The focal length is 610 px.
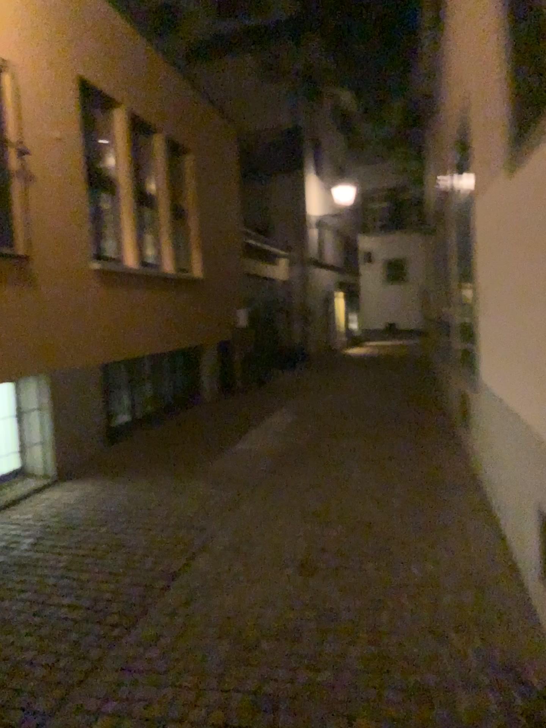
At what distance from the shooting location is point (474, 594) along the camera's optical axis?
123 inches

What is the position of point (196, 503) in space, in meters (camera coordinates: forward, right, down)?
(4.96, -0.61, 1.19)

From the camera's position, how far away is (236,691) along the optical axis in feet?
8.20

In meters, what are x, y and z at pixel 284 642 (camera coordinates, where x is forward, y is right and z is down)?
(2.82, 0.06, 1.32)

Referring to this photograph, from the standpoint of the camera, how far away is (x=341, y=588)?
3318mm

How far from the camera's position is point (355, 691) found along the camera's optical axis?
242cm

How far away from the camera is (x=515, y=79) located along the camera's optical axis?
312cm

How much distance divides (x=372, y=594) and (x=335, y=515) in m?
1.29

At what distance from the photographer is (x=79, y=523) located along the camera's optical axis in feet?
14.9

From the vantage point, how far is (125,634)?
3021mm

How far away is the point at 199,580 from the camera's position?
11.7 feet

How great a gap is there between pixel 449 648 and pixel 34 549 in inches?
108

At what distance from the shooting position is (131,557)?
3.94m

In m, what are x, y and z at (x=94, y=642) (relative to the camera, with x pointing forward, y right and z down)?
(2.95, -0.86, 1.38)
